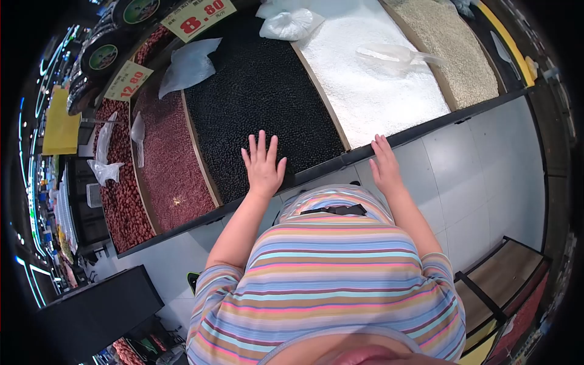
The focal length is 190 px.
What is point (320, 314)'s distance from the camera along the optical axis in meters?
0.157

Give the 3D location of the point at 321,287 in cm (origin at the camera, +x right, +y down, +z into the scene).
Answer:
(3.0, 11.2, 19.0)

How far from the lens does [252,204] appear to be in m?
0.426

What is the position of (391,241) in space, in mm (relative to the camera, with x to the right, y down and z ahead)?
(133, 73, 227)

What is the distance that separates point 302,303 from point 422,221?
344 mm

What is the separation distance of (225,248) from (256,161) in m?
0.216

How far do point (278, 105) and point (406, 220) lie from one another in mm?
431

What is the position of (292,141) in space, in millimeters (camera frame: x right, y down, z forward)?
(-6, -123, 479)

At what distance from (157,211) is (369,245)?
2.674 feet

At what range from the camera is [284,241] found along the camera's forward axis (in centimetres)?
24.3

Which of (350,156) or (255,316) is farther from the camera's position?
(350,156)

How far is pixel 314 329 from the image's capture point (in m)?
0.143

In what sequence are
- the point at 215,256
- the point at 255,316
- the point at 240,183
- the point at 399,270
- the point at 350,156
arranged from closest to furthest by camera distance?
the point at 255,316, the point at 399,270, the point at 215,256, the point at 350,156, the point at 240,183

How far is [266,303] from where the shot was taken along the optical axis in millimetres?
184

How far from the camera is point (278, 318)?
0.529 feet

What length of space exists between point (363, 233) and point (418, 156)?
1286 millimetres

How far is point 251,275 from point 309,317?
10.2 centimetres

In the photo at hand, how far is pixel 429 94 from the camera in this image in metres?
0.413

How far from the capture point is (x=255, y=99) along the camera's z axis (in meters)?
0.464

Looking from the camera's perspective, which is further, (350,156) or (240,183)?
(240,183)

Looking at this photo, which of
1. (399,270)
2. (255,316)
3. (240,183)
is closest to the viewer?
(255,316)

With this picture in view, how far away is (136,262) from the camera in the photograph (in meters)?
1.814

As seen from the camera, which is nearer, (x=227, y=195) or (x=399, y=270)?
(x=399, y=270)
